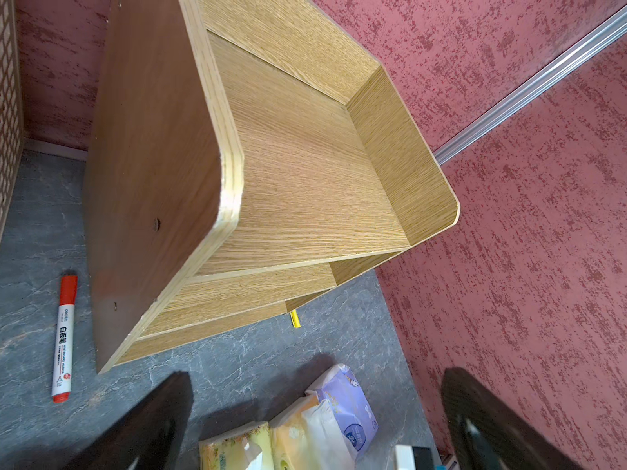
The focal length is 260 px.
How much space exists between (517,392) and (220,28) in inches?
35.38

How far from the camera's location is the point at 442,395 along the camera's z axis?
97 mm

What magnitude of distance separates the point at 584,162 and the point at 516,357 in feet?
1.489

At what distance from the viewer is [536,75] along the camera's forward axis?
2.056 ft

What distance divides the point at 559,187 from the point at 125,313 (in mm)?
850

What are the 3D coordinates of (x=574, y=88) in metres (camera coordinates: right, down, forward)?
(0.611, -0.321, 0.603)

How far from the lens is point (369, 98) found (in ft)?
1.353

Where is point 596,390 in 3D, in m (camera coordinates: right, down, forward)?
(0.596, 0.306, 0.546)

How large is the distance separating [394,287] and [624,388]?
0.530 metres

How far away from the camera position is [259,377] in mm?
485

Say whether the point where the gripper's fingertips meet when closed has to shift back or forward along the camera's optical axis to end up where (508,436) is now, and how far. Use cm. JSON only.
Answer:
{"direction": "back", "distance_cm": 3.1}

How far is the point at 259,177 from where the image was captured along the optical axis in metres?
0.231

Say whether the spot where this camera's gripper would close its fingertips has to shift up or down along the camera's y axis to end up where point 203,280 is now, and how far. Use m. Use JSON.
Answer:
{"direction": "up", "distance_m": 0.023}

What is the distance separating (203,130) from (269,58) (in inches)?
10.30

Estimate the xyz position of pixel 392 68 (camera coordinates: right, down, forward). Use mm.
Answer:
(152, -299, 501)

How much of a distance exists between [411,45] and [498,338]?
679 mm

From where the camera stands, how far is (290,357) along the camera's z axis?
1.780 ft

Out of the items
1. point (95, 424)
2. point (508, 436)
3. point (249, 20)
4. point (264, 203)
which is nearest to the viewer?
point (508, 436)

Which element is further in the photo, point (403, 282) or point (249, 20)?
point (403, 282)

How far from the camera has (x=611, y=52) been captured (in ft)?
1.847

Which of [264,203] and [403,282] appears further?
[403,282]

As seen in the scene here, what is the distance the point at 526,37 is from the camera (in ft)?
1.720

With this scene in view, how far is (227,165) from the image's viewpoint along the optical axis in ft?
0.349

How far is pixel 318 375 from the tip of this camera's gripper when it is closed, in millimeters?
527

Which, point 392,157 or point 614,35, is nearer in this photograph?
point 392,157

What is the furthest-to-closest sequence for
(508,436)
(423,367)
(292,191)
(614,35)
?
1. (423,367)
2. (614,35)
3. (292,191)
4. (508,436)

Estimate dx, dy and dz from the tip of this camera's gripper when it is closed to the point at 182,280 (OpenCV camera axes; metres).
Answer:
(-0.077, -0.025, 0.057)
